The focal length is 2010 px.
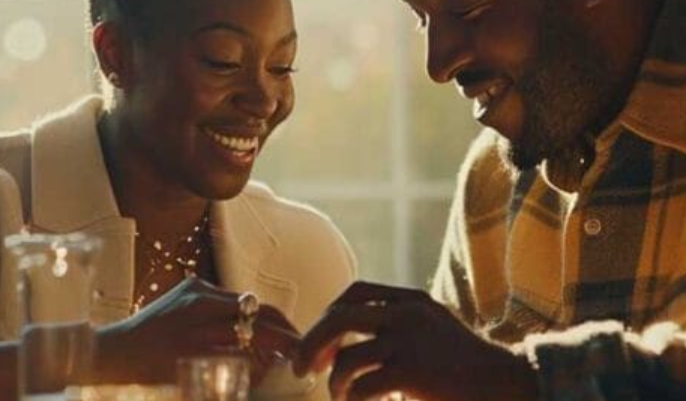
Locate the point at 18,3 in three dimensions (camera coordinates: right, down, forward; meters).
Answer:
(-0.61, -0.37, 3.77)

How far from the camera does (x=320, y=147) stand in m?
4.09

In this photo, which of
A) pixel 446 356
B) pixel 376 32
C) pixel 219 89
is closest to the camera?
pixel 446 356

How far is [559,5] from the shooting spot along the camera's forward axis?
2131mm

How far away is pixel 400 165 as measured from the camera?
13.7ft

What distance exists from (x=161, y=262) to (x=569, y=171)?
596mm

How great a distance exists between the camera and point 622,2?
2.15 m

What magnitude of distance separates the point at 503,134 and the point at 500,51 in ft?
0.36

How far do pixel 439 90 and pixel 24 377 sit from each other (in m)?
2.81

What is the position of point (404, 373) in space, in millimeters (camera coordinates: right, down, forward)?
(52, 145, 1699)

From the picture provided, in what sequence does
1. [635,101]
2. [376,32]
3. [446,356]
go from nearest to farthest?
[446,356] → [635,101] → [376,32]

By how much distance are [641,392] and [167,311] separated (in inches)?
17.2

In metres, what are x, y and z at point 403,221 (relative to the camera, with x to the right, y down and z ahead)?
(0.13, 0.04, 4.20)

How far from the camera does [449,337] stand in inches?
66.8

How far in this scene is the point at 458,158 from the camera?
13.9 ft

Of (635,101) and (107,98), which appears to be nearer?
(635,101)

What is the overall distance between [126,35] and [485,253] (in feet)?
1.78

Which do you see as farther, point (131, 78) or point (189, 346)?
point (131, 78)

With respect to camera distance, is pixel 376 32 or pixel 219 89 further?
pixel 376 32

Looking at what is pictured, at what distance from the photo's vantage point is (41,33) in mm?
3783

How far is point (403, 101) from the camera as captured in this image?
418cm

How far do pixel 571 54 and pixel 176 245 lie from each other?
65 cm

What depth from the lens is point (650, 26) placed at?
216cm
